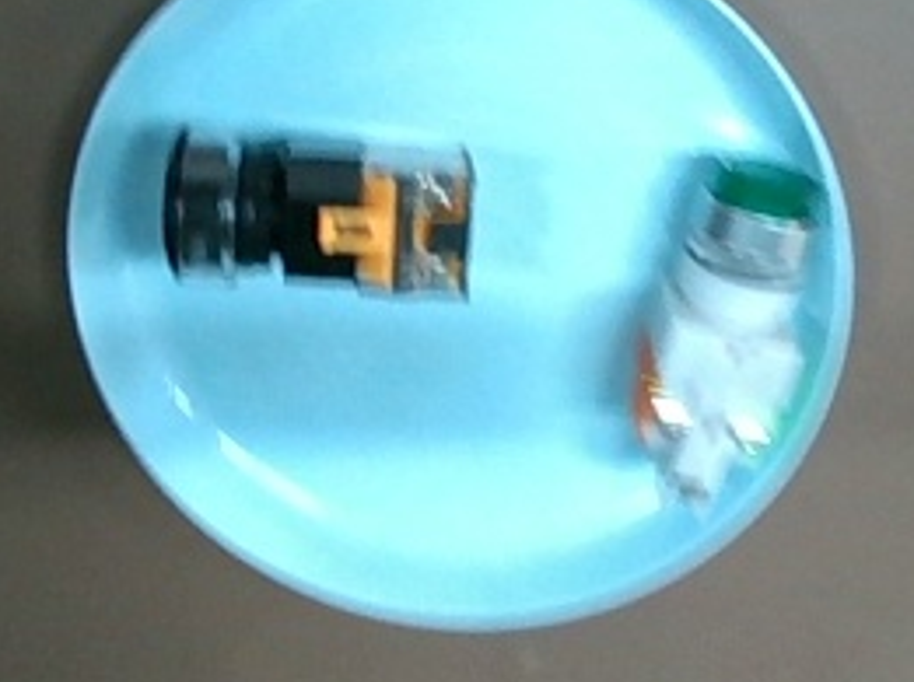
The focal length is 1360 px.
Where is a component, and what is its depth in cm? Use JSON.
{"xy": [316, 211], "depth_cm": 29.7}
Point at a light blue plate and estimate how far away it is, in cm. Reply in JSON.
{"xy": [425, 463], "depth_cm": 35.6}
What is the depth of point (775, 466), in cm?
33.8
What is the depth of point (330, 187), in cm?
29.6
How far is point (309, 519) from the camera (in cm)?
36.0
